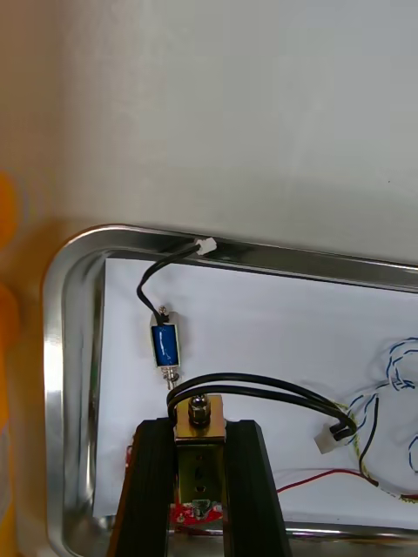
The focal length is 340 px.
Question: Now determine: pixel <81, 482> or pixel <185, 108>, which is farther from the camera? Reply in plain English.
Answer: Pixel <81, 482>, it's more distant.

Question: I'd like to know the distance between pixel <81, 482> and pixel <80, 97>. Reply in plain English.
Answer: About 243 mm apart.

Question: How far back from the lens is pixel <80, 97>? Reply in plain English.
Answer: Looks like 159 mm.

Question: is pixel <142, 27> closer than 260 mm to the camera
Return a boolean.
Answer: True

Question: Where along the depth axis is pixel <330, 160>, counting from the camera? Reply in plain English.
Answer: Its depth is about 176 mm.

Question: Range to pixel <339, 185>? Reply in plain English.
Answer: Looks like 181 mm.

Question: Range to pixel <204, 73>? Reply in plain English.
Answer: Maybe 159 mm.

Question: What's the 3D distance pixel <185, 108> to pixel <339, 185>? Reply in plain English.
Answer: My estimate is 89 mm.

